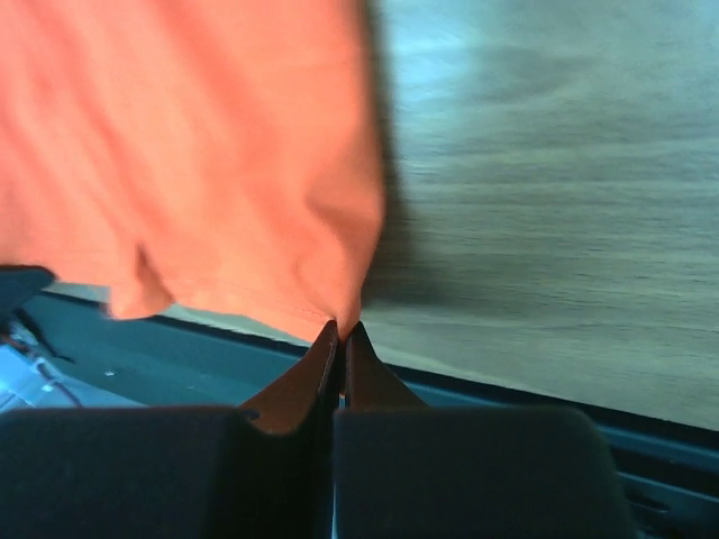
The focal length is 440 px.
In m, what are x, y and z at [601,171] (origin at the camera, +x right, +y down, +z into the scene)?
(0.054, -0.023, 0.098)

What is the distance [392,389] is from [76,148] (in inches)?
6.42

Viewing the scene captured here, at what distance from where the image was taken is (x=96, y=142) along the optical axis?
6.50 inches

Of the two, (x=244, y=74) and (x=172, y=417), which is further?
(x=244, y=74)

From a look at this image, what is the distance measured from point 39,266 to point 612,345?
0.872ft

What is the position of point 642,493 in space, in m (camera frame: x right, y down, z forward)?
(0.102, 0.081, 0.158)

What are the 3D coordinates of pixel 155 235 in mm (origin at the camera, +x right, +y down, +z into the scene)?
(-88, -16, 187)

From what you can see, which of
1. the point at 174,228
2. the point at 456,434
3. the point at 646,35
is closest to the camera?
the point at 456,434

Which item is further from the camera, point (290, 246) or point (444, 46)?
point (290, 246)

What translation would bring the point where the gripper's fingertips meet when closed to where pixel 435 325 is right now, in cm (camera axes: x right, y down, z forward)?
(3.2, -0.1, 0.8)

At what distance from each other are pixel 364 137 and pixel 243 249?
74 millimetres

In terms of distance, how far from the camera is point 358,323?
14.3 cm

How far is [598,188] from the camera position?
0.331 feet

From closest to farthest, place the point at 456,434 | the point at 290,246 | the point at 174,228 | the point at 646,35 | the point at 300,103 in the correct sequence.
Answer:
the point at 456,434, the point at 646,35, the point at 300,103, the point at 290,246, the point at 174,228

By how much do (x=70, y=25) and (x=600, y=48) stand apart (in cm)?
14.9

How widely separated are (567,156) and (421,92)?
0.037 meters

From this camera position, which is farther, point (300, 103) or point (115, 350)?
point (115, 350)

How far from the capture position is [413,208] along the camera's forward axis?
12.7 centimetres

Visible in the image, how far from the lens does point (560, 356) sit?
0.463 feet

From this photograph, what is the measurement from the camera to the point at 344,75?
106 millimetres

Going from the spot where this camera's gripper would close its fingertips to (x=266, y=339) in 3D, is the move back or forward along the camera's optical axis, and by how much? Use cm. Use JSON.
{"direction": "forward", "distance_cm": 7.5}

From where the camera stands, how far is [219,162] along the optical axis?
14.4cm

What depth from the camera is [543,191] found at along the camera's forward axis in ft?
0.352

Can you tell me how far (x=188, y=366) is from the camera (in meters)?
0.288

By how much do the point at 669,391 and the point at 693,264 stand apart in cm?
4.9

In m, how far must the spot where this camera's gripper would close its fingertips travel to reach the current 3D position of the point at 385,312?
0.022

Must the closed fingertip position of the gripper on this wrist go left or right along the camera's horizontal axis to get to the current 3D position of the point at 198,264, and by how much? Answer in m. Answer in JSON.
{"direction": "left", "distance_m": 0.064}
